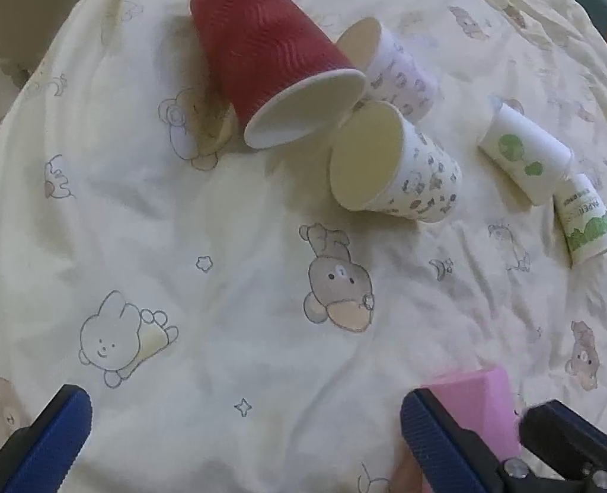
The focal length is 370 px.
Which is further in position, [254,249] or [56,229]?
[254,249]

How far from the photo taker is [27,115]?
6.88 inches

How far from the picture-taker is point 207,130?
233 millimetres

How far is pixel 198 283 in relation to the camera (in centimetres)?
19.6

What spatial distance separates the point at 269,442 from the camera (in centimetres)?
15.8

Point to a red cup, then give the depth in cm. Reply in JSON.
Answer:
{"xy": [278, 60], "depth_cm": 18.4}

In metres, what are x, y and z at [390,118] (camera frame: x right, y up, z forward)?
(0.052, 0.074, 0.200)

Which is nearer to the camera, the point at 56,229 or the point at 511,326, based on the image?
the point at 56,229

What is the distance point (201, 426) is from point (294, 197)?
0.149 meters

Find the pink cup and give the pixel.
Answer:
(474,427)

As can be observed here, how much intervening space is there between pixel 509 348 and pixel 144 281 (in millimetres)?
265

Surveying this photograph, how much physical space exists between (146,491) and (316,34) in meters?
0.258

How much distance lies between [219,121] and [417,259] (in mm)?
167

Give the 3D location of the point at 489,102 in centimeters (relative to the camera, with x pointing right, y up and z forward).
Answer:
(21.7, 16.7, 35.7)

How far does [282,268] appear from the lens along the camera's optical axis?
213 mm

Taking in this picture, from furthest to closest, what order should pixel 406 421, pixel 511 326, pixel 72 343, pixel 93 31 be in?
pixel 511 326 > pixel 93 31 > pixel 72 343 > pixel 406 421

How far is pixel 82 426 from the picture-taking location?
85mm

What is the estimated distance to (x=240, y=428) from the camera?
0.161m

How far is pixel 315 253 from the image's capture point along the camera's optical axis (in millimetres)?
223
